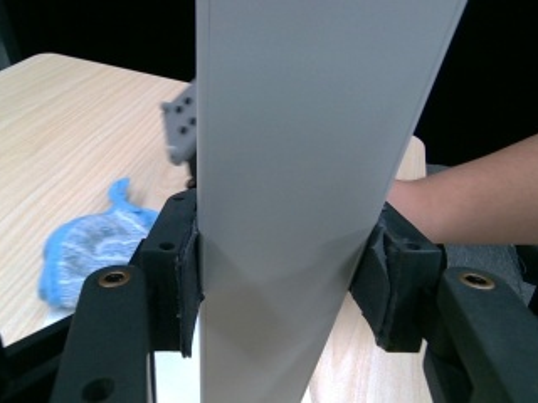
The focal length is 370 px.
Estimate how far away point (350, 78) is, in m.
0.062
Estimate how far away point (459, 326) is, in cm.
6.0
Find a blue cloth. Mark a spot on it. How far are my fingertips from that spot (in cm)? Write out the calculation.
Where the fingertips would meet: pixel (274, 226), depth ≈ 11.4 cm
Blue cloth: pixel (93, 242), depth ≈ 27.3 cm
Ahead = object depth − fingertip depth = 27.3 − 11.4 = 15.9 cm
Right of the fingertips ≈ -12.2 cm
Down from the fingertips ≈ 2.3 cm
Total distance = √(ahead² + right² + down²) = √(15.9² + (-12.2)² + 2.3²) = 20.2 cm
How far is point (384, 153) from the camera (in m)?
0.071
